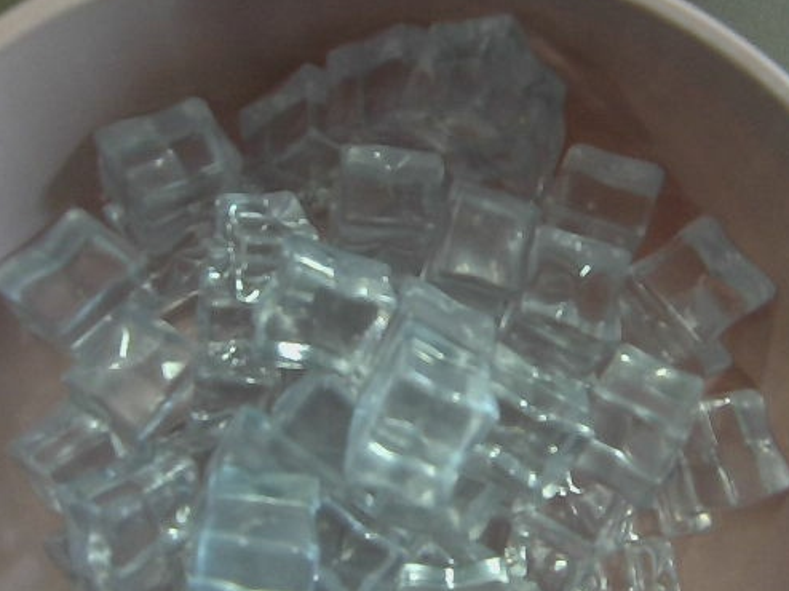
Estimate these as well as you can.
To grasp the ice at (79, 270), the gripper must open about 3cm.
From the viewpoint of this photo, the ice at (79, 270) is 16cm away.
